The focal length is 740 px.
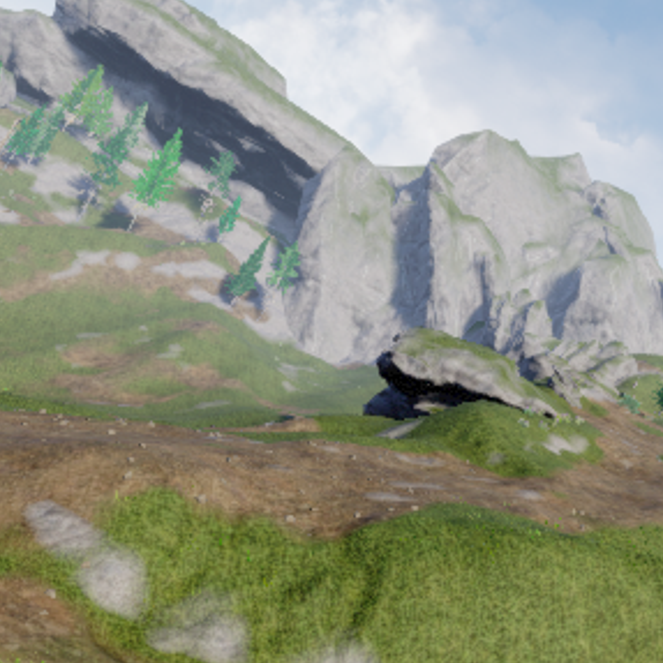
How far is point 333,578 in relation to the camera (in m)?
21.6

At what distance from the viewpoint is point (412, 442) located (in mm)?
36255

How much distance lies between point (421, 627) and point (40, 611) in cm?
914

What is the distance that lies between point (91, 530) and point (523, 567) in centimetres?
1193

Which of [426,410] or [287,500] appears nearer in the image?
[287,500]

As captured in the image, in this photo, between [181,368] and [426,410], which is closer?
[426,410]

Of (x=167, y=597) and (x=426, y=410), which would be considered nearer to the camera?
(x=167, y=597)

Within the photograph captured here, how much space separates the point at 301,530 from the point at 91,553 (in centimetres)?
586

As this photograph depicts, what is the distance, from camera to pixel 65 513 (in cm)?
2174

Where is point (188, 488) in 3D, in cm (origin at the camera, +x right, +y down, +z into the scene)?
(-386, 451, 2350)

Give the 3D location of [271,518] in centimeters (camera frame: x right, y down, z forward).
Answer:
(-151, 559, 2379)

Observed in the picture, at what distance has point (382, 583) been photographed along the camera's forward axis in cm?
2146

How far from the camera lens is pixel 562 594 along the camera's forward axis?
21326 millimetres

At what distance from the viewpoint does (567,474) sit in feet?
117

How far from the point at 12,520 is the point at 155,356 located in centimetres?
6465

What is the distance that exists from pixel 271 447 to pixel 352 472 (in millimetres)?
3824

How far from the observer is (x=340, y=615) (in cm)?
2082

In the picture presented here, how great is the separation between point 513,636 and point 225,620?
7721mm

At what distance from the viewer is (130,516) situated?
2211 centimetres

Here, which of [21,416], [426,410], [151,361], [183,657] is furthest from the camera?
[151,361]

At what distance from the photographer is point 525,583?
21.4 metres

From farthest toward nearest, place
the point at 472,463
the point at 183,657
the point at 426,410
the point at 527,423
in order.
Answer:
the point at 426,410 > the point at 527,423 > the point at 472,463 > the point at 183,657

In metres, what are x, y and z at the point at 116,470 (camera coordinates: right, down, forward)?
(-5.81, 3.87, 23.38)
